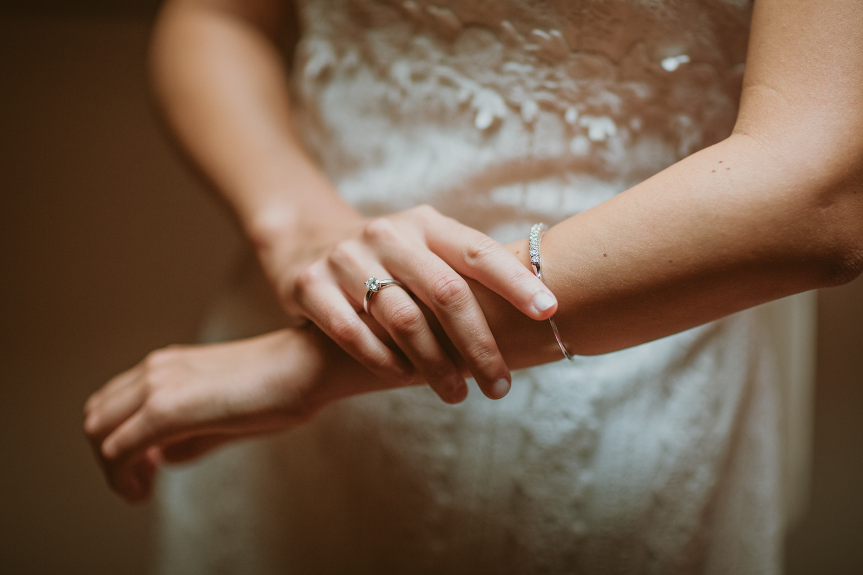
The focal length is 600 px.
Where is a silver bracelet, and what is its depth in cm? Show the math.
Pixel: (537, 270)
Opposite edges: (533, 225), (566, 358)
Apparent size = sqrt((566 - 533)^2 + (358 - 225)^2) = 137 px
Physical size ≈ 6.2 cm
Distance = focal length * physical size / apparent size = 600 * 6.2 / 137 = 27.2 cm
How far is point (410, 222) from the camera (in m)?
0.289
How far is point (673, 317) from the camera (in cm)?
26.1
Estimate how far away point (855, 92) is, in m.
0.229
